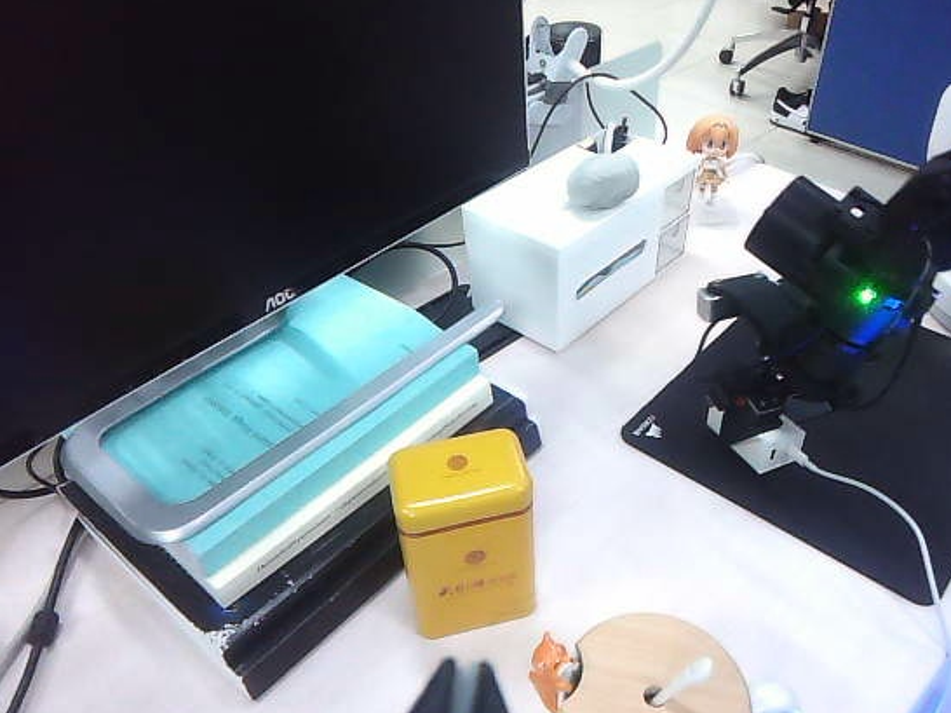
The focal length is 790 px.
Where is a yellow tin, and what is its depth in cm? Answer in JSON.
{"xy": [464, 487], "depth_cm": 47.4}
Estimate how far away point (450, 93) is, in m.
0.581
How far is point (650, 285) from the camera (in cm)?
86.8
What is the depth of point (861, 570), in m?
0.580
